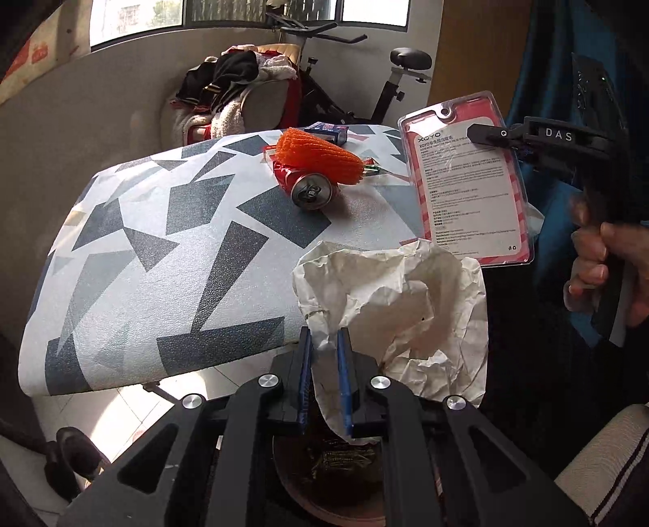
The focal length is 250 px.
[request] What does the crushed red can measure lengthwise?
[reply] 7.3cm
[request] How far is the exercise bike at (316, 107) to the crushed red can at (309, 191)?
[reply] 121.6cm
[request] Which is at less depth: the crushed red can or the exercise bike?
[reply] the crushed red can
